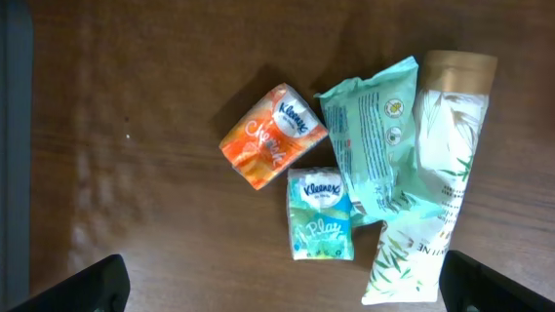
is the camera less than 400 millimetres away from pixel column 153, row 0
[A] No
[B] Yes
[B]
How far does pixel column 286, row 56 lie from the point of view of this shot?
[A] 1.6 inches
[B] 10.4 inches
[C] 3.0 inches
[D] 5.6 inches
[B]
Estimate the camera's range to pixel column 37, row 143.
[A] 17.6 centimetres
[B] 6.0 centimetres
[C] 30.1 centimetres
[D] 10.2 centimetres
[C]
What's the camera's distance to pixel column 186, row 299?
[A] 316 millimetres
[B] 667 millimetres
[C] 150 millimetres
[A]
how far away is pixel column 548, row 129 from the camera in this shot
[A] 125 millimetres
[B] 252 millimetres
[B]
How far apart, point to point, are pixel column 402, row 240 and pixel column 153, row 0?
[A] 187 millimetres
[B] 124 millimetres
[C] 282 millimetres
[C]
